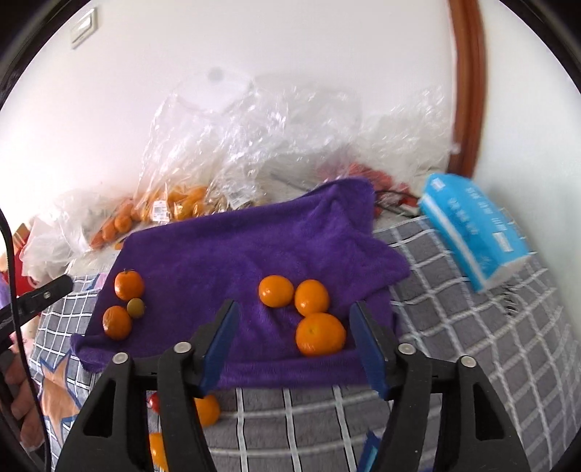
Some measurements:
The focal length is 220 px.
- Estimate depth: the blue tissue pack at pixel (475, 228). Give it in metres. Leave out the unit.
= 0.181
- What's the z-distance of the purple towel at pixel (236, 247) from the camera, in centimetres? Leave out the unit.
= 28.6
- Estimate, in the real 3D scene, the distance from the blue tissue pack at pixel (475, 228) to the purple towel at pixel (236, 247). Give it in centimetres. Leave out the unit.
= 29.1
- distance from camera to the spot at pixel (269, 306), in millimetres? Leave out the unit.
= 210
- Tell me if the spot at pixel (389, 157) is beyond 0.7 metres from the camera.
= no
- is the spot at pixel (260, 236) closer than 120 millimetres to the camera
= no
